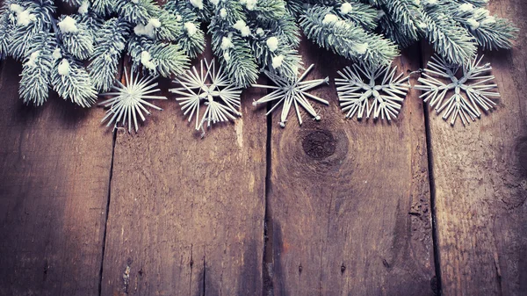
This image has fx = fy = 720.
depth at the straw star ornament at (461,88) (cm):
51.8
the fir branch at (346,38) camera distance (cm):
48.4
pixel (191,105) camera range (cm):
51.0
range to pixel (256,191) (cm):
50.9
